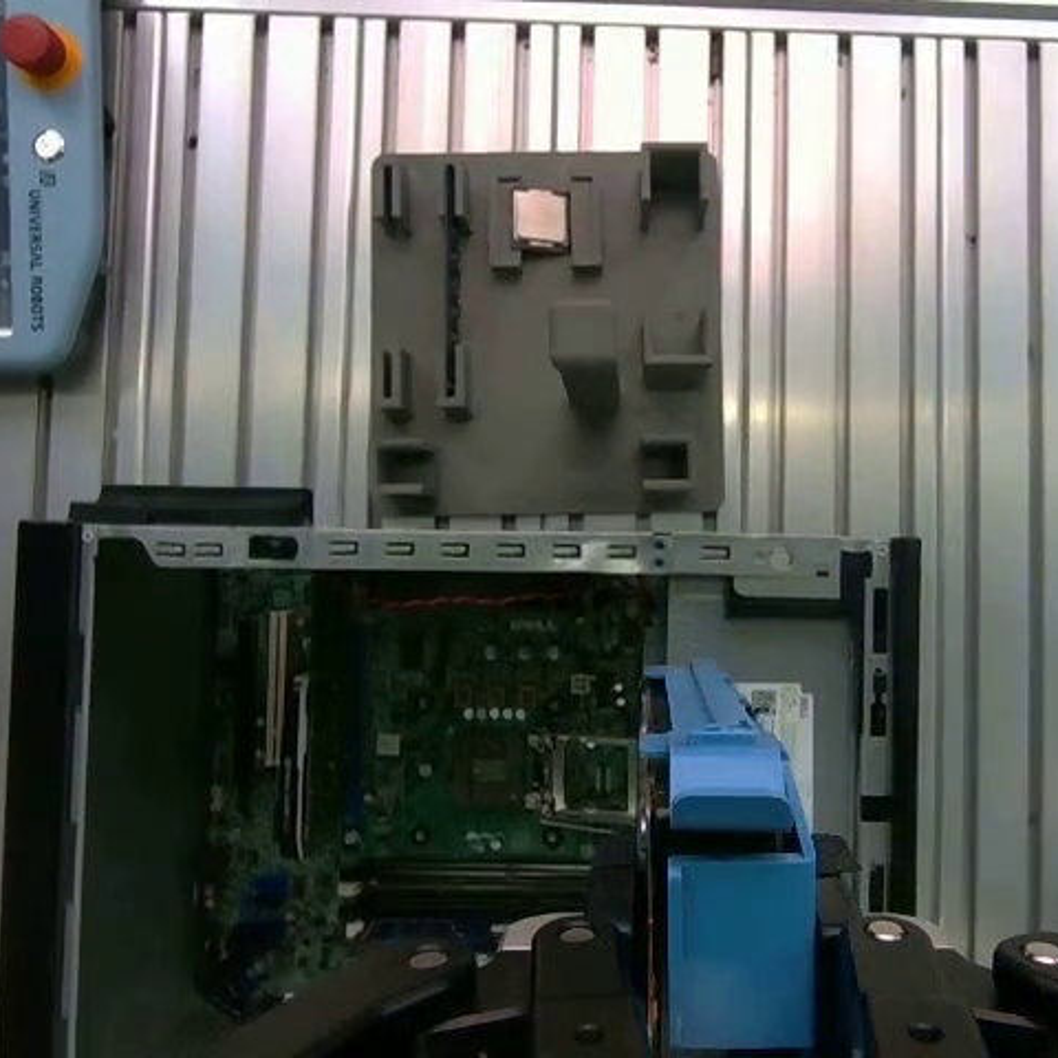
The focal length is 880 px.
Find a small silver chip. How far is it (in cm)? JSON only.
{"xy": [538, 210], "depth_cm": 51.3}
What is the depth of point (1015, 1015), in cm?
11.0
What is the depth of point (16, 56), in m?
0.468
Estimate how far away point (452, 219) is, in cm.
50.3
